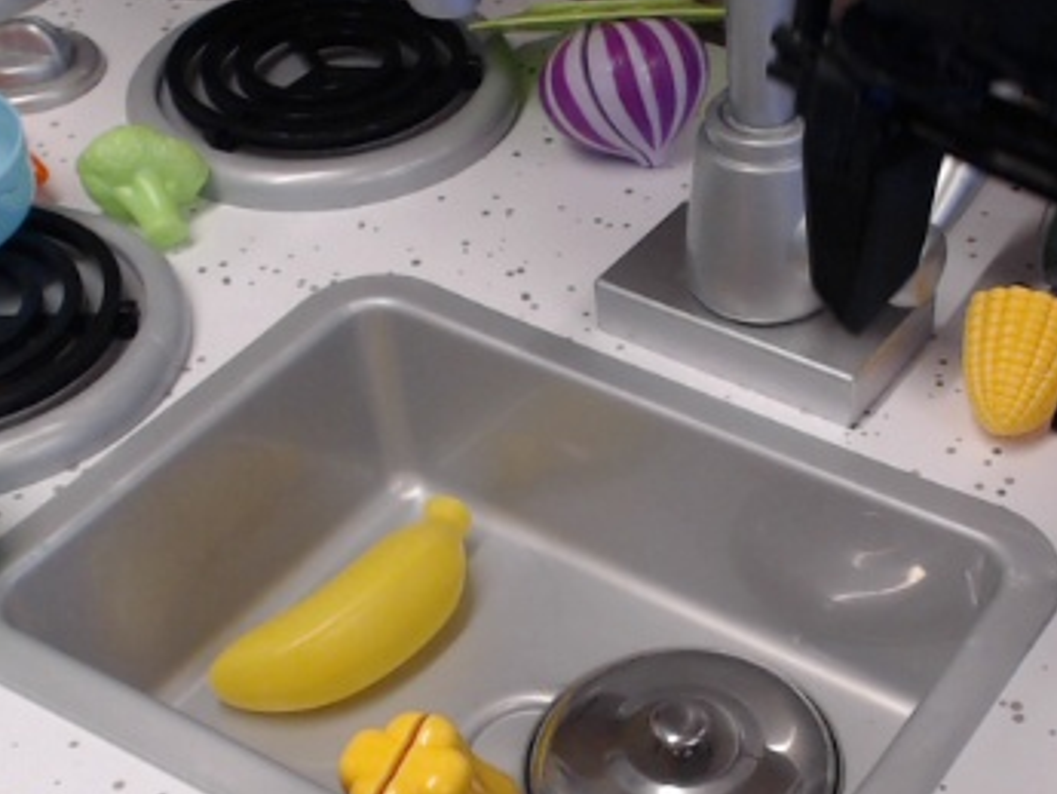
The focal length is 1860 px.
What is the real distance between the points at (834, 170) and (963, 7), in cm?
3.7
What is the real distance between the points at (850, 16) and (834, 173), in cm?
2.6
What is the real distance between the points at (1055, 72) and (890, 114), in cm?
3.4
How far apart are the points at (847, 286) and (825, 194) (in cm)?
2.0
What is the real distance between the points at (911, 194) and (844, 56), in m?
0.042
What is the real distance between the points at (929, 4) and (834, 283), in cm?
5.8
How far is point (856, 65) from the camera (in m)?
0.315
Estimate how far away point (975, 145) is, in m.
0.319
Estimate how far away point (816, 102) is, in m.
0.320
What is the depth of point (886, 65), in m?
0.320
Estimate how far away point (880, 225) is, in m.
0.345
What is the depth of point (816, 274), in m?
0.345
